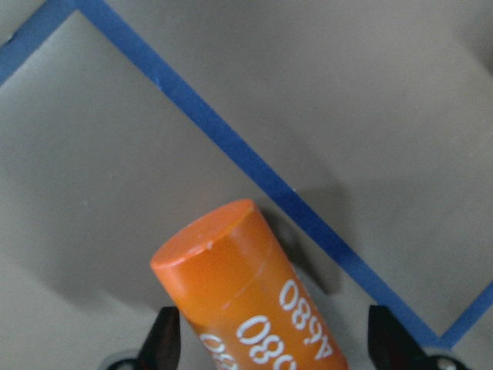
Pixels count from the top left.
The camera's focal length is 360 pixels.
Horizontally, the orange cylinder is offset from the gripper to the left.
In the camera picture, the vertical way to aim at the orange cylinder is up.
